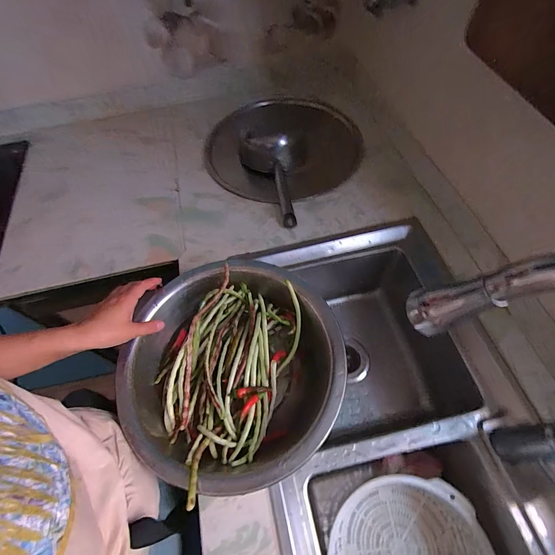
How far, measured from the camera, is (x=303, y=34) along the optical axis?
829 mm

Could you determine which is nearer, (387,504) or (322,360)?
(322,360)

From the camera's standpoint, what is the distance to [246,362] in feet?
1.593

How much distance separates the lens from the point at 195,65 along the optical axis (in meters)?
0.826

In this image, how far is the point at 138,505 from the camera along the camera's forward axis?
36.5 centimetres

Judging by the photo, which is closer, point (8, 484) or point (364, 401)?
point (8, 484)

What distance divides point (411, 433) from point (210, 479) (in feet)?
1.034

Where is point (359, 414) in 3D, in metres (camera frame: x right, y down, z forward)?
(0.174, 0.290, 0.668)

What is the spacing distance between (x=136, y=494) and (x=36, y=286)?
1.614 ft

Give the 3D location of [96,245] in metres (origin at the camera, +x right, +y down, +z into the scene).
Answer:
(-0.406, -0.073, 0.677)

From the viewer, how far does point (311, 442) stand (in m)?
0.392

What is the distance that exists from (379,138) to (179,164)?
49.6 centimetres

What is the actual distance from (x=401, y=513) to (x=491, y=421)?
0.235m

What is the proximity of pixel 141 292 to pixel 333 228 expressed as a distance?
416mm

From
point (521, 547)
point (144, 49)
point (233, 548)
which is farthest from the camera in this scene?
point (144, 49)

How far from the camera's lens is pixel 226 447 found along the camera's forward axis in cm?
43.1

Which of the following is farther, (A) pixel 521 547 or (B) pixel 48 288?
(B) pixel 48 288

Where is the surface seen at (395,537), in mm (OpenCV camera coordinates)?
(206, 454, 555)

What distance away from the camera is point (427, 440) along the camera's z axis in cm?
49.5

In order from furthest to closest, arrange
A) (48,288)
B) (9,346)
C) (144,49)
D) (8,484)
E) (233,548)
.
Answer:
(144,49) → (48,288) → (233,548) → (9,346) → (8,484)

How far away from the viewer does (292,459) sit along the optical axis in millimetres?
385

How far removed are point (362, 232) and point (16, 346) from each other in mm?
608

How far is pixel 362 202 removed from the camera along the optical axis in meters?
0.710
